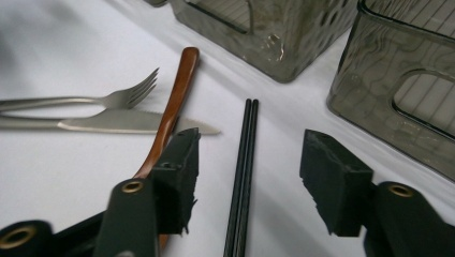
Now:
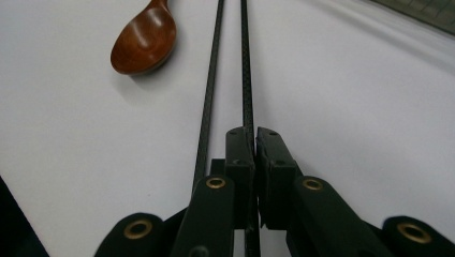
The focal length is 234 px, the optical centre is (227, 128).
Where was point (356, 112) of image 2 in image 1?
out of view
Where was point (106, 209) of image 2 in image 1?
out of view
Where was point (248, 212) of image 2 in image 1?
on the gripper
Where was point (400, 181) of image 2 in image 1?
out of view
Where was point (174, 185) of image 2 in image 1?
out of view
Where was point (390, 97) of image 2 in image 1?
out of view
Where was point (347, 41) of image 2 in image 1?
hidden
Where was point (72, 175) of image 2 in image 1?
out of view
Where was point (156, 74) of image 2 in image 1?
out of view
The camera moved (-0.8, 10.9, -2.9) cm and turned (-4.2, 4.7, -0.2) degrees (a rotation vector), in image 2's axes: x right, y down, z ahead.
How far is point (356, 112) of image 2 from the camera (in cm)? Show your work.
In image 1: out of view, so can't triangulate
Depth: about 13.6 cm
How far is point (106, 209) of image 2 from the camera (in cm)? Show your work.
In image 1: out of view, so can't triangulate
Depth: about 12.1 cm
